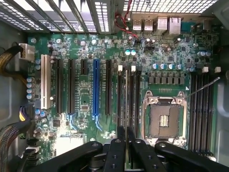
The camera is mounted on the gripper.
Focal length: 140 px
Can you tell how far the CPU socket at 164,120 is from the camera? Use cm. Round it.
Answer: 24 centimeters
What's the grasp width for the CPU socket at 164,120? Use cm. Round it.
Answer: 8 centimeters
